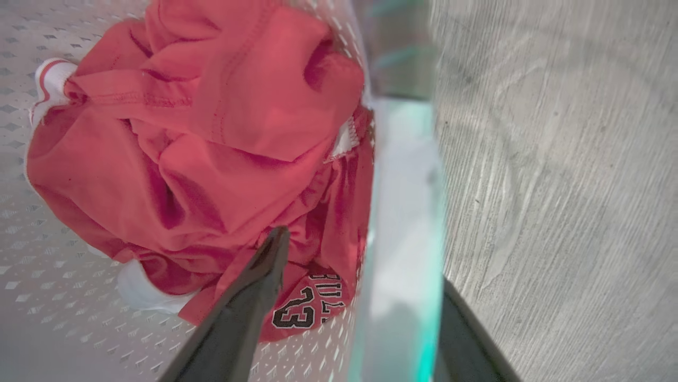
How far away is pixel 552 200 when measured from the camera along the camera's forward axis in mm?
176

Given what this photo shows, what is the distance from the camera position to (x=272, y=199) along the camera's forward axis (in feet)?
0.501

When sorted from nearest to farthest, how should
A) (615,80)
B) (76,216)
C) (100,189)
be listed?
(615,80), (100,189), (76,216)

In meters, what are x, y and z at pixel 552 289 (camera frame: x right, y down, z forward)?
(0.161, 0.075, 0.189)

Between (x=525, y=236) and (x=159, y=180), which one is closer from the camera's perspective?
(x=159, y=180)

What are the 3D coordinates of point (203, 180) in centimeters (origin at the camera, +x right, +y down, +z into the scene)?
(-7.6, -0.5, 14.8)

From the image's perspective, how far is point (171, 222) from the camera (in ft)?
0.529

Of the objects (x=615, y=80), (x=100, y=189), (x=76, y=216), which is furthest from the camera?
(x=76, y=216)

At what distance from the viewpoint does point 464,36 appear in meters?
0.166

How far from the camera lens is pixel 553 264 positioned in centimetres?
18.5

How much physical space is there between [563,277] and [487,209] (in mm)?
77

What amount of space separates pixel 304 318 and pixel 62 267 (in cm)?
20.5

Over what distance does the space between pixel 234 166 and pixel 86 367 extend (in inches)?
6.54

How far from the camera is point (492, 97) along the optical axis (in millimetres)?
171

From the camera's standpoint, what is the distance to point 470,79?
17.1cm

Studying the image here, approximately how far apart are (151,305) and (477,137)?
0.889 ft

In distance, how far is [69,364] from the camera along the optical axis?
155 mm

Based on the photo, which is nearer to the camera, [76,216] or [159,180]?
[159,180]

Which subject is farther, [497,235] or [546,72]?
[497,235]

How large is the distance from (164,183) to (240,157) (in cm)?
6.1

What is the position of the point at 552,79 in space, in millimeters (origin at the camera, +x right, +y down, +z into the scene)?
(137, -70, 160)

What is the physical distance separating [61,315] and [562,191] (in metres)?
0.367

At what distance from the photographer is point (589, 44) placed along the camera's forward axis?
0.496 feet
